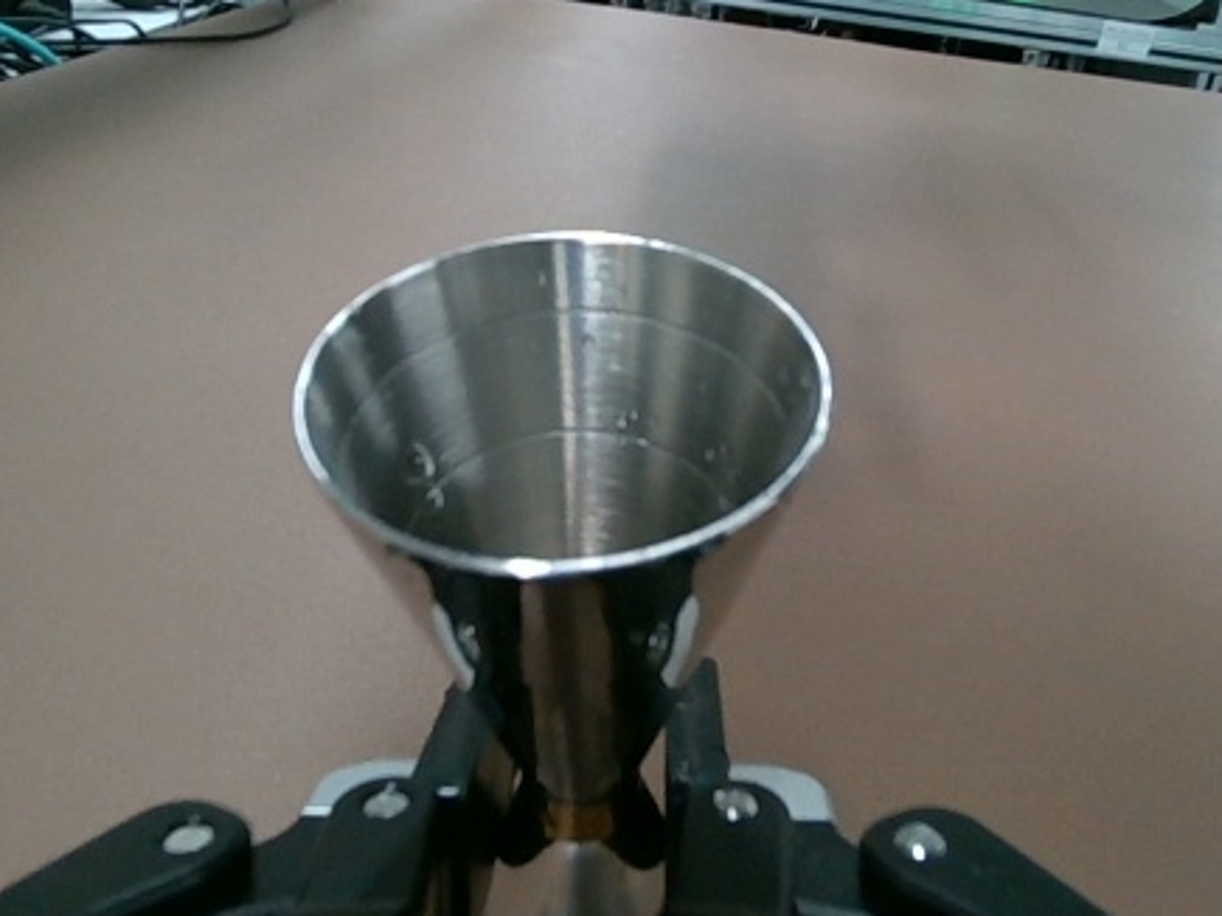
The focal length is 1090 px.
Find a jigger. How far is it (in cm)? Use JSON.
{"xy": [554, 425], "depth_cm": 13.0}
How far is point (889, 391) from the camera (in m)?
0.42
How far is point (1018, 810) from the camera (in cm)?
24.1
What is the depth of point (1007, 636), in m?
0.30
